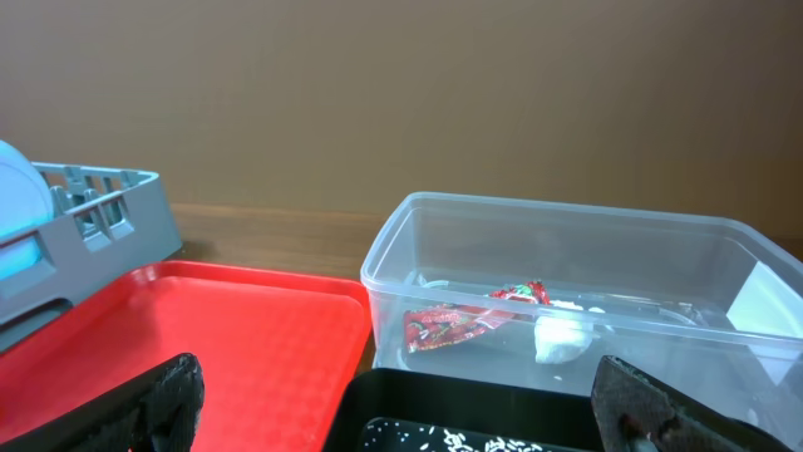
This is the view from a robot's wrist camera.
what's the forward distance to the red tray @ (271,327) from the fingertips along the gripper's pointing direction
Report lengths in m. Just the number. 0.244
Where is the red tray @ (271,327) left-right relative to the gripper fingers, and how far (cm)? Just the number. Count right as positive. -12.4
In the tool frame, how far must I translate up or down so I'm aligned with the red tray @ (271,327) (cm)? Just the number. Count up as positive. -18.2
